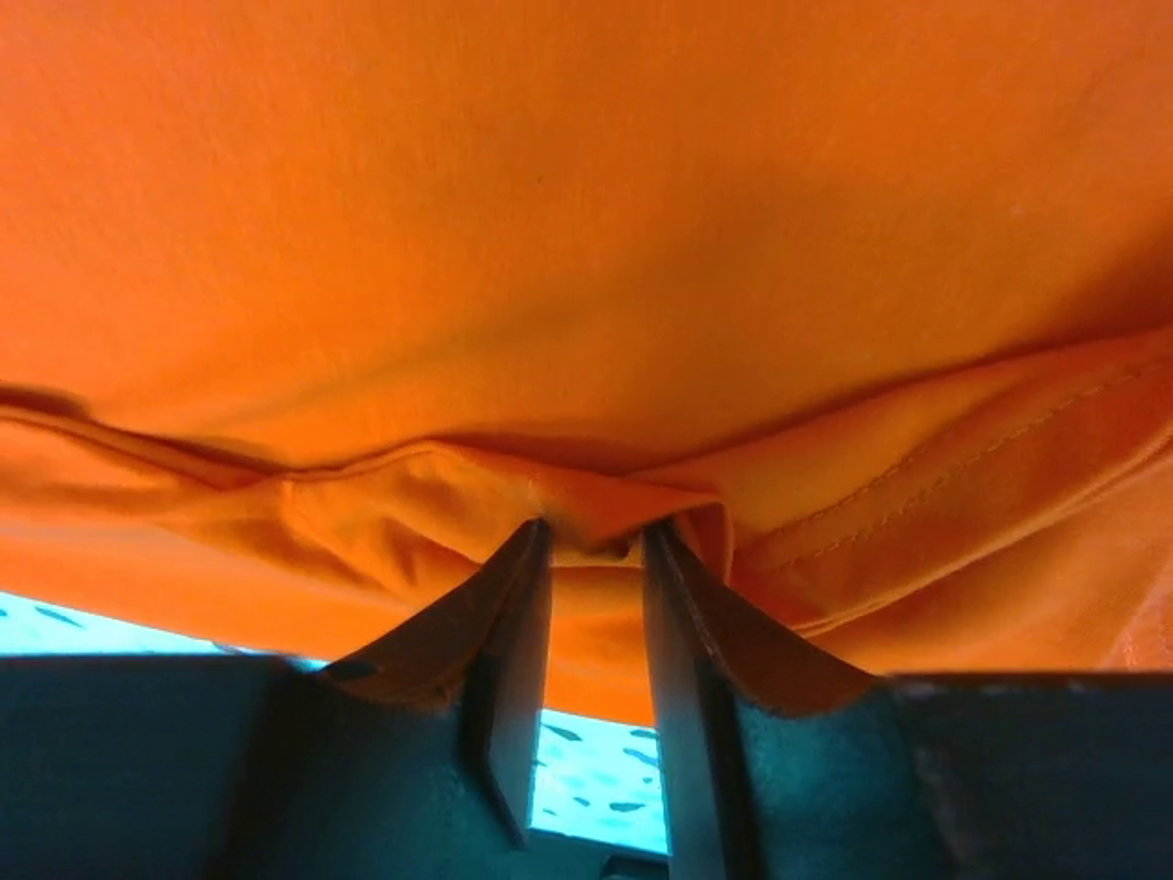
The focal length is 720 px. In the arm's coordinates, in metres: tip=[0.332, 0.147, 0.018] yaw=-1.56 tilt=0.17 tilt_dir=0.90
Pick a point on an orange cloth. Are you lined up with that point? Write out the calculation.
Orange cloth: at (376, 283)
Spot straight below the gripper: (594, 538)
Error right in the image ≈ -0.035 m
Error up in the image ≈ 0.054 m
Image right, in the arm's axes = (cos(yaw), sin(yaw)) = (cos(-1.56), sin(-1.56)) = (0.011, -1.000)
Image up, in the arm's axes = (-sin(yaw), cos(yaw)) = (1.000, 0.011)
Move = error right × image right + error up × image up = -0.035 × (0.011, -1.000) + 0.054 × (1.000, 0.011) = (0.054, 0.036) m
New position = tip + move = (0.332, 0.147) + (0.054, 0.036) = (0.386, 0.183) m
Length of the move = √(0.054² + 0.036²) = 0.065 m
Lined up (within 0.02 m)? 0.065 ≥ 0.02, so no
